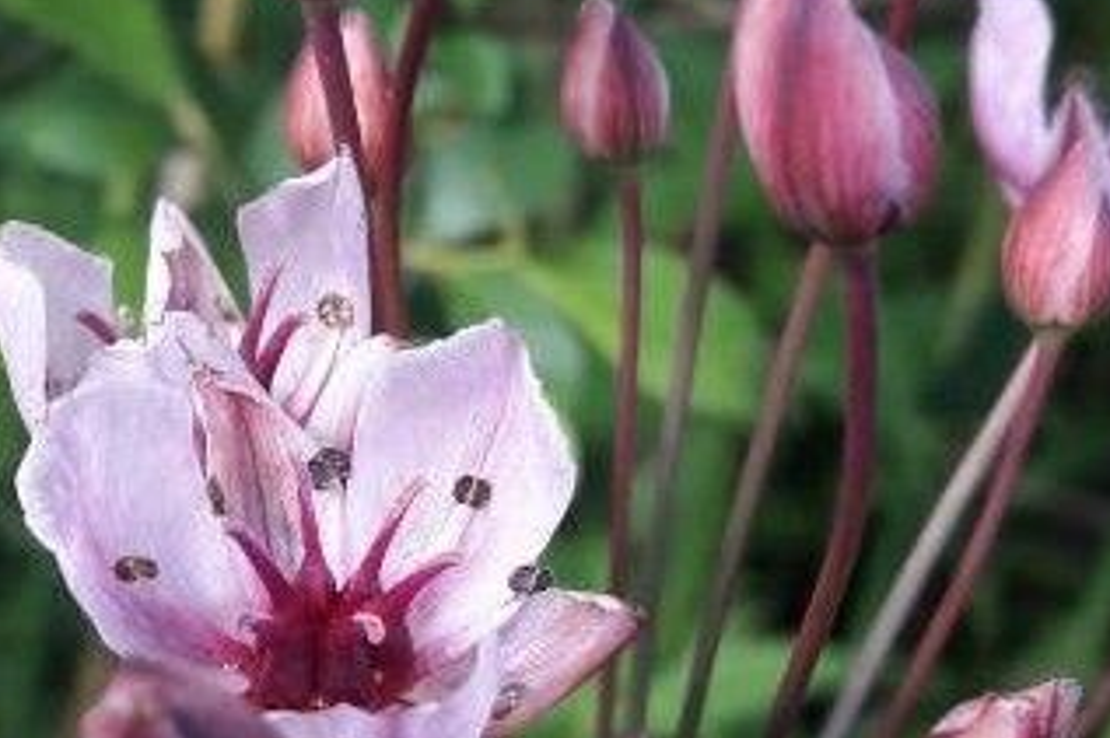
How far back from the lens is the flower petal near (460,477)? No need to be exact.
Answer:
7 inches
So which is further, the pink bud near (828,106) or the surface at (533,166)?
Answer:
the surface at (533,166)
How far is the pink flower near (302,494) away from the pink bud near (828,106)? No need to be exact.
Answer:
1 inch
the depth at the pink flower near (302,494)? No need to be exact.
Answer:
7 inches
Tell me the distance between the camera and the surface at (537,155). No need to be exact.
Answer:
9 inches
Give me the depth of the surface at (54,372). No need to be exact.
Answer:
7 inches
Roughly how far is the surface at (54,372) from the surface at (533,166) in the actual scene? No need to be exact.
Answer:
3 inches
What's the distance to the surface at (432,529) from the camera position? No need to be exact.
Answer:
7 inches
